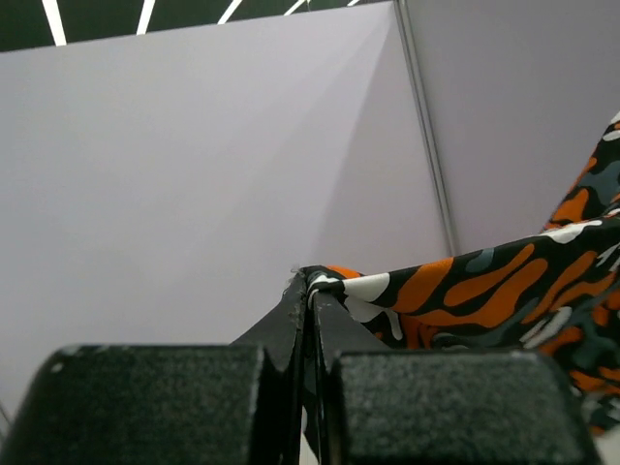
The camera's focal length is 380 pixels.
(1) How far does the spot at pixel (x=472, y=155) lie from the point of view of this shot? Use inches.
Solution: 41.9 inches.
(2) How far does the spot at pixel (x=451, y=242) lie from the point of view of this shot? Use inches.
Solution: 48.8 inches.
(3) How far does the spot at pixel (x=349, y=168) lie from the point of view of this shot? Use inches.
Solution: 40.8 inches.
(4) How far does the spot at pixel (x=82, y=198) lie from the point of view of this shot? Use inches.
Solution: 28.6 inches.
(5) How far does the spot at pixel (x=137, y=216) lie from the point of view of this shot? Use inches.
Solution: 30.6 inches.
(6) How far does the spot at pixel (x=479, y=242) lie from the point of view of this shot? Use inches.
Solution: 45.4 inches.
